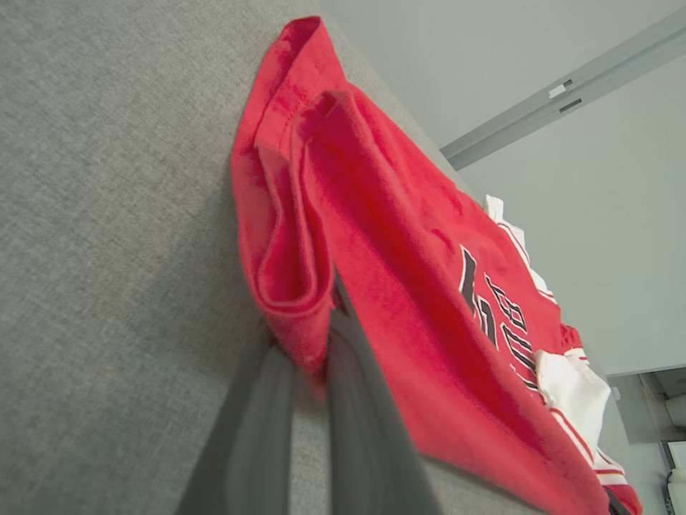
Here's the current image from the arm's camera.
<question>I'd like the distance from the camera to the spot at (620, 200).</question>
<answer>75.5 centimetres</answer>
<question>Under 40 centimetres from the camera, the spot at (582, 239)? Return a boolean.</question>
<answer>False</answer>
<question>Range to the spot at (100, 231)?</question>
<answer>9.6 centimetres</answer>
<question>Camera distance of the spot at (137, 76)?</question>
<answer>12.1 centimetres</answer>
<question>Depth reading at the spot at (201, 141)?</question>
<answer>13.2 centimetres</answer>
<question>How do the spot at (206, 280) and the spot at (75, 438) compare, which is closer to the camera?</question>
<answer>The spot at (75, 438)</answer>
